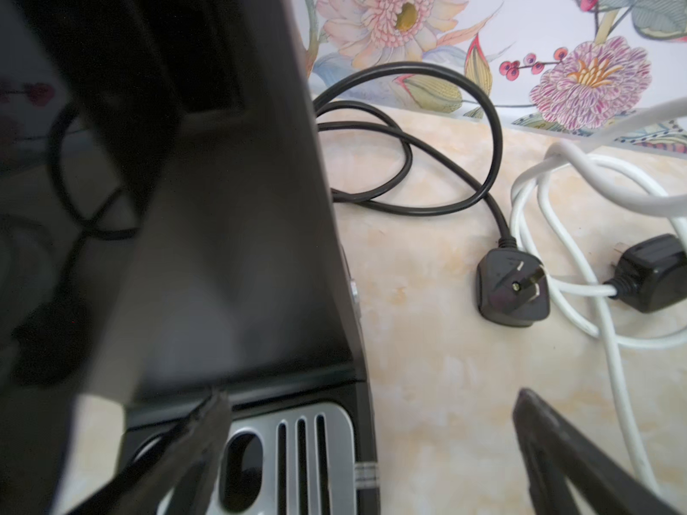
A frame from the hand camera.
(1) tcp to the drip tray at (299, 446) along the approach axis, how far
Roughly is fine.
Solution: 2 centimeters.
(2) How far must the end effector travel sideways and vertically to aim directly at the drip tray at (299, 446)? Roughly is fine.
Solution: Left 3 centimeters; down 5 centimeters.
(3) Measured only along the gripper's pointing direction, how far away from the fingertips is the plug at (511, 289)? Roughly is fine.
Solution: 9 centimeters.
(4) Work out how far left or right the plug at (511, 289) is from the claw. Roughly is fine.
Solution: Right 9 centimeters.
